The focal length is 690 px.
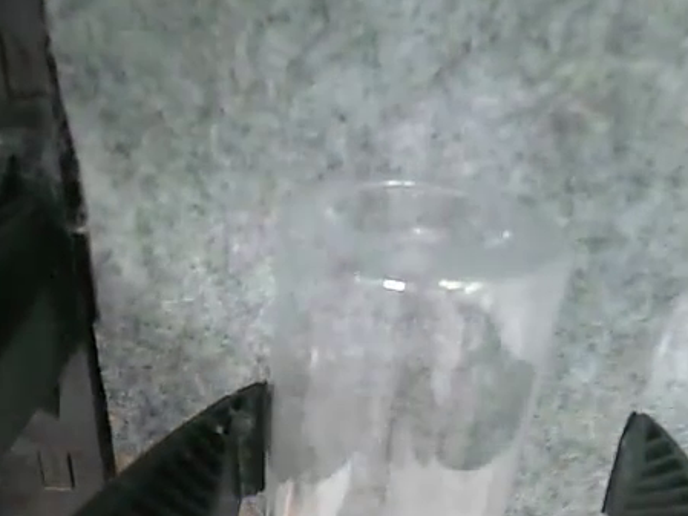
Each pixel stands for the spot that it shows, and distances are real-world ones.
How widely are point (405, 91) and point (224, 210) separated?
0.04m

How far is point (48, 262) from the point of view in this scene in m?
0.13

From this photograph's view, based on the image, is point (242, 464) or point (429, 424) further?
point (429, 424)

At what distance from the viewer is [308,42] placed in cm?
11.8

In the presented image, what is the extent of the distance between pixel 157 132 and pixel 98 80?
1.3cm

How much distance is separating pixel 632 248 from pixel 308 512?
0.287ft

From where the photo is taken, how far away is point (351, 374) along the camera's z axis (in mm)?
141

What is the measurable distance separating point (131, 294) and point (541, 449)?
90 mm

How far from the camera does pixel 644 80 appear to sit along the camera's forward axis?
119mm

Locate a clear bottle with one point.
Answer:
(406, 329)

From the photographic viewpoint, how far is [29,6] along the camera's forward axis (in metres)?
0.12

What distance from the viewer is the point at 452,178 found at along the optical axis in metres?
0.13

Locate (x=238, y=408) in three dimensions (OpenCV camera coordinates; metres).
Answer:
(-0.018, 0.026, 0.119)

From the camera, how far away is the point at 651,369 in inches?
5.37

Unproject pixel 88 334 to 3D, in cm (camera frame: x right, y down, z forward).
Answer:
(-5.2, 1.6, 14.0)

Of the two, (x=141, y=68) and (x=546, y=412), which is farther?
(x=546, y=412)

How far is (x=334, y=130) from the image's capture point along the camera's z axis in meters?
0.12
